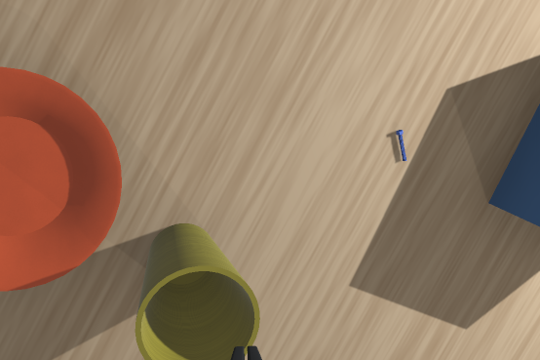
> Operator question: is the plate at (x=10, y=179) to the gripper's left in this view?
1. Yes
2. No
1.
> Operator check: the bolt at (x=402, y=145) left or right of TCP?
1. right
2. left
1.
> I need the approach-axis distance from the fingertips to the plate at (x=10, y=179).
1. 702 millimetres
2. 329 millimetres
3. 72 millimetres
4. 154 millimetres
4.
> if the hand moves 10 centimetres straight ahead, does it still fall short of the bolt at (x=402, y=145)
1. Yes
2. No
1.
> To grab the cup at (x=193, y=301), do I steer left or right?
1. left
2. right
1.
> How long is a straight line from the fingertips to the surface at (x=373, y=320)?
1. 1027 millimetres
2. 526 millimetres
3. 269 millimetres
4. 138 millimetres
3.
